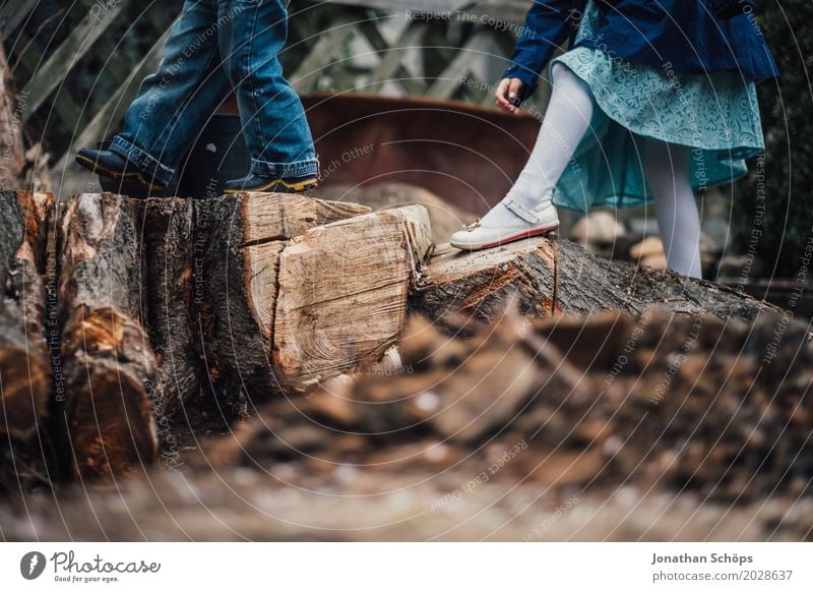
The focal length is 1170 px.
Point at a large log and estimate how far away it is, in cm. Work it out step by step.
Position in the image: (565, 286)
Edge pixels: (425, 274), (772, 307)
Size in the image = sqrt((772 - 425)^2 + (307 - 274)^2) = 349 px
True size ≈ 59.1 cm
Depth = focal length * true size / size in the image = 1170 * 59.1 / 349 = 198.1 cm
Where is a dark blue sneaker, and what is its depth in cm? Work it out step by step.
Position in the image: (270, 185)
Edge pixels: (226, 185), (315, 184)
Size in the image = sqrt((315 - 226)^2 + (185 - 184)^2) = 89 px
True size ≈ 15.4 cm
Depth = focal length * true size / size in the image = 1170 * 15.4 / 89 = 202.4 cm
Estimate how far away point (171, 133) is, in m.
2.015
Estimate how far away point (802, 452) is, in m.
1.736
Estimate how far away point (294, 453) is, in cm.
163.5
